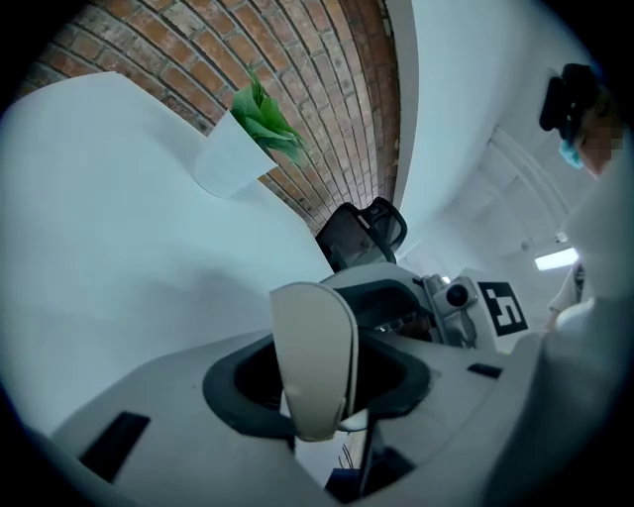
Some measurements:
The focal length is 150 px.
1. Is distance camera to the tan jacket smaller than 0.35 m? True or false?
not in view
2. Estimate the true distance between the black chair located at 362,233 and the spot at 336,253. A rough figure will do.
~0.19 m
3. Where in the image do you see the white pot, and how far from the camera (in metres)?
227,163, 0.16 m
